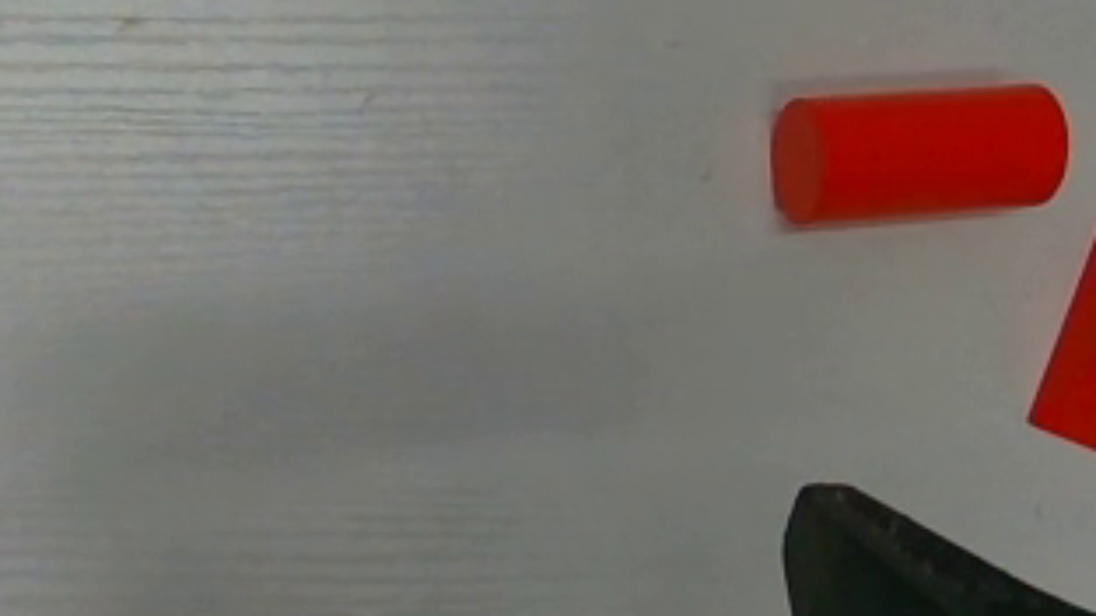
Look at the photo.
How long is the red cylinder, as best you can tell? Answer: 53 mm
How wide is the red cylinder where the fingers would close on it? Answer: 23 mm
